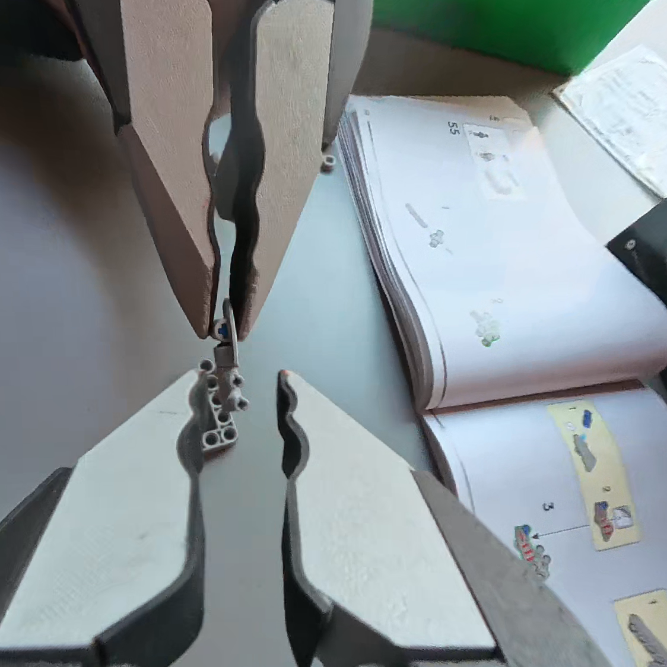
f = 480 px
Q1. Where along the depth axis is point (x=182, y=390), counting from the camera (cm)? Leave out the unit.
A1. 11.6

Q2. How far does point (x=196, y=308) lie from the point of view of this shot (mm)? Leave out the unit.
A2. 152

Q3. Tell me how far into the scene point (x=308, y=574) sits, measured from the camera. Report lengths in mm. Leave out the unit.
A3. 68

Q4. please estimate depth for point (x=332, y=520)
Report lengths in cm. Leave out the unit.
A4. 8.0

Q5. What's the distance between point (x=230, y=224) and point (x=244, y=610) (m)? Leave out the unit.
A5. 0.178

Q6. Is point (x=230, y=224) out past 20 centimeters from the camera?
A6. yep

